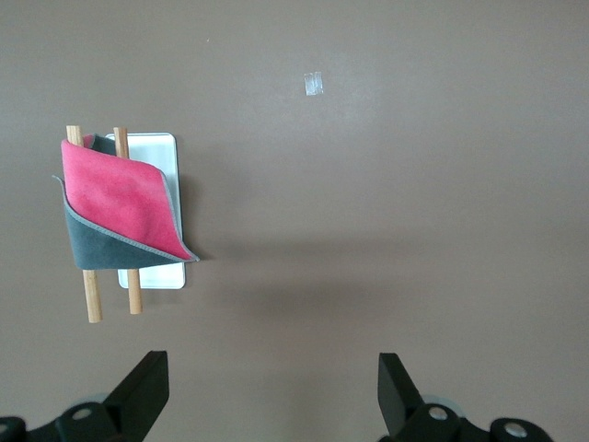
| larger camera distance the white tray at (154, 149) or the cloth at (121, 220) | the white tray |
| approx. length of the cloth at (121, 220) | 6.5 in |
